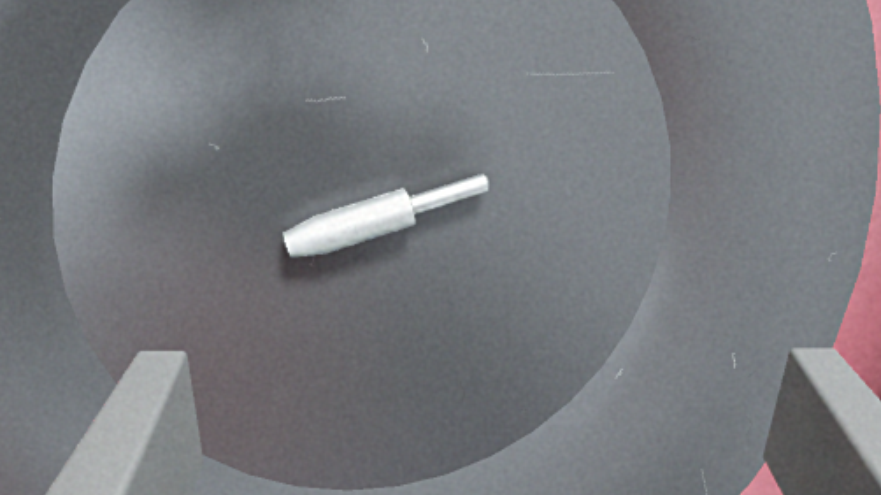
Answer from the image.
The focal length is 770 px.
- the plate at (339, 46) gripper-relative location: Left: 2.5 cm, up: 2.6 cm and forward: 7.8 cm.
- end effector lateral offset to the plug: Left: 1.9 cm.
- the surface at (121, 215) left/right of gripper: Left.
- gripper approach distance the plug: 6.4 cm.
